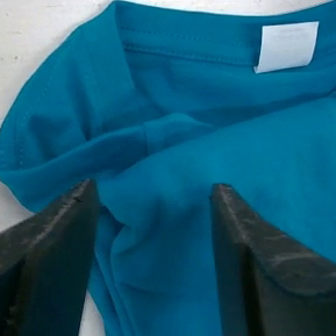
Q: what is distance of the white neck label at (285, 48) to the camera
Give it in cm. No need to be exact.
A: 20 cm
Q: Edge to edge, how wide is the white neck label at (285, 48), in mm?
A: 25 mm
